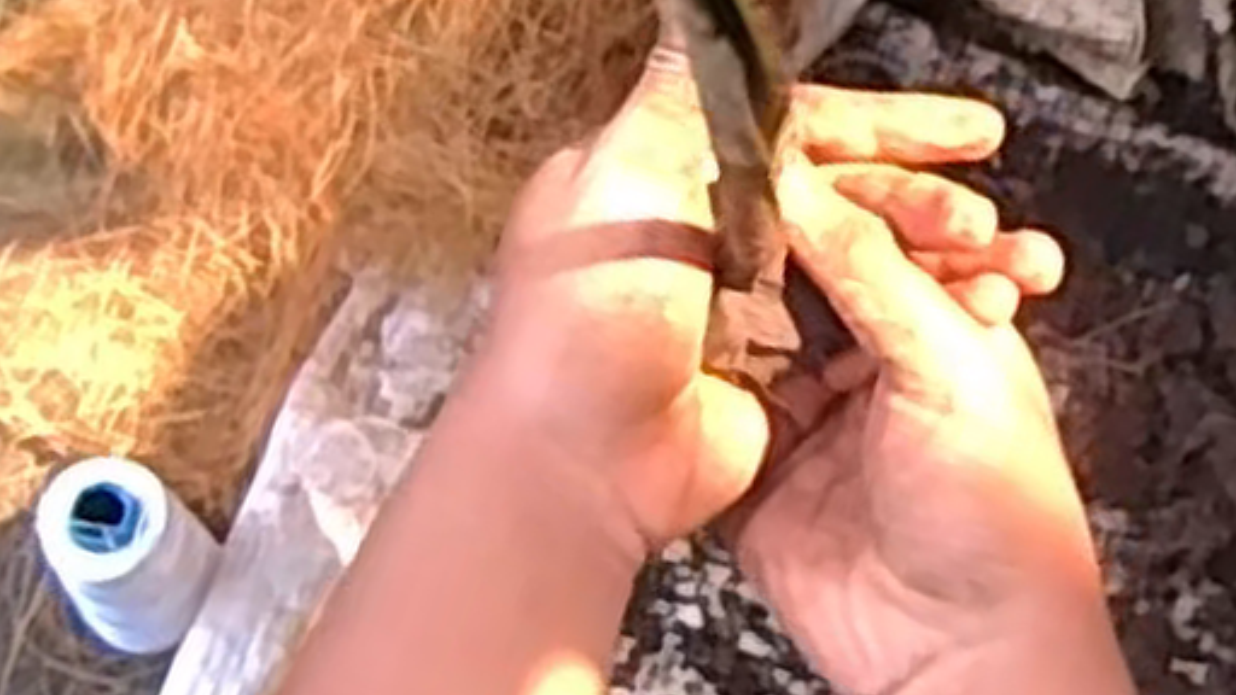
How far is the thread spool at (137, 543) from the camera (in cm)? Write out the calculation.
Endpoints: (48, 480), (192, 623)
True size ~ 8.2 cm
Size in the image = sqrt((192 - 48)**2 + (623 - 480)**2) = 203 px
Focal length ~ 1820 px
Depth = focal length * true size / size in the image = 1820 * 8.2 / 203 = 73.5 cm
